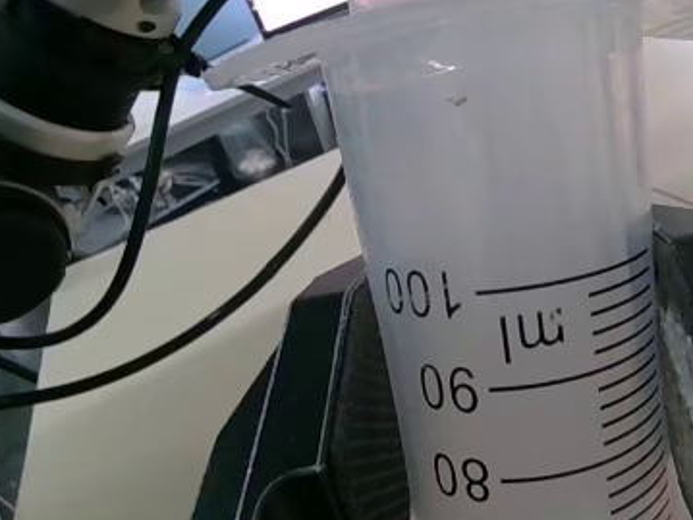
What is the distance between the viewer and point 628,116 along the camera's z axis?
0.072 metres

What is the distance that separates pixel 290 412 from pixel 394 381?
0.054 ft

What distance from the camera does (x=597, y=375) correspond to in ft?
0.243

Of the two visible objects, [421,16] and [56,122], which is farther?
[56,122]

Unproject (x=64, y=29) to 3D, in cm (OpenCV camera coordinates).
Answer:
(-8.8, -7.3, 24.9)

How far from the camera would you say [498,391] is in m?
0.075

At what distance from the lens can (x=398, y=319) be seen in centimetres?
7.9

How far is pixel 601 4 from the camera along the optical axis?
2.71 inches

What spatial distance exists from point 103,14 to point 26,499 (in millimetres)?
197

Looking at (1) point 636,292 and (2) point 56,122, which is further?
(2) point 56,122

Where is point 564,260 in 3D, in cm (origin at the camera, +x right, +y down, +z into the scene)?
(2.1, 0.0, 7.1)

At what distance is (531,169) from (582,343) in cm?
1.8

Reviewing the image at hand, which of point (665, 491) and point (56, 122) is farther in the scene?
point (56, 122)

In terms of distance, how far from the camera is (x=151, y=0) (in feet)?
0.837

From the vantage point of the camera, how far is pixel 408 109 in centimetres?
7.2

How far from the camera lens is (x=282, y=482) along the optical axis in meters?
0.062

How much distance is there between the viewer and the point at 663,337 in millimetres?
78

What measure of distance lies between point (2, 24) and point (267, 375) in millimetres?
224

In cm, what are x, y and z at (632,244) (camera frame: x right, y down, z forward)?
(2.9, -0.2, 7.4)
